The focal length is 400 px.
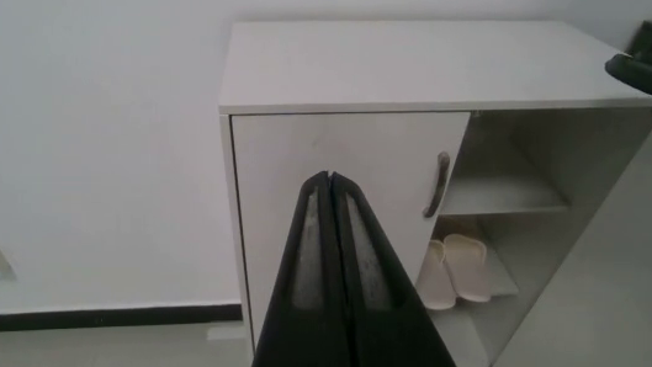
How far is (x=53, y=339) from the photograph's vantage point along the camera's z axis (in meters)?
0.930

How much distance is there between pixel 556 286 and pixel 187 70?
662 millimetres

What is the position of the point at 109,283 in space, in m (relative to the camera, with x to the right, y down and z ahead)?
(-0.501, 0.231, 0.884)

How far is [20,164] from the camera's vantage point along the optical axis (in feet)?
2.214

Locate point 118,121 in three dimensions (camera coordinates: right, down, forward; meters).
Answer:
(-0.347, -0.105, 0.656)

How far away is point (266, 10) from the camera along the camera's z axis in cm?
59.1

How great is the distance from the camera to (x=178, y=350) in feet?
3.093

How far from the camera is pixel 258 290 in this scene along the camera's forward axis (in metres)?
0.519

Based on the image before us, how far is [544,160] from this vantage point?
691 millimetres

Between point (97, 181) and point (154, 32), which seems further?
point (97, 181)

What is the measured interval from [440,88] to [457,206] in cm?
22.9

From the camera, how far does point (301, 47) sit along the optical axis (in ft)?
1.639

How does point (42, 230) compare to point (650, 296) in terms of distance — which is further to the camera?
point (42, 230)

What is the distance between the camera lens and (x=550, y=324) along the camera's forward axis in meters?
0.674

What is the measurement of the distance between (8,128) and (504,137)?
872mm

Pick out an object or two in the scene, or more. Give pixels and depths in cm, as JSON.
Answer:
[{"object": "slim metal handle", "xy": [439, 182], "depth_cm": 45.5}, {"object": "shelf", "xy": [502, 197], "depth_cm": 62.9}]

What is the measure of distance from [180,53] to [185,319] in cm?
67.1
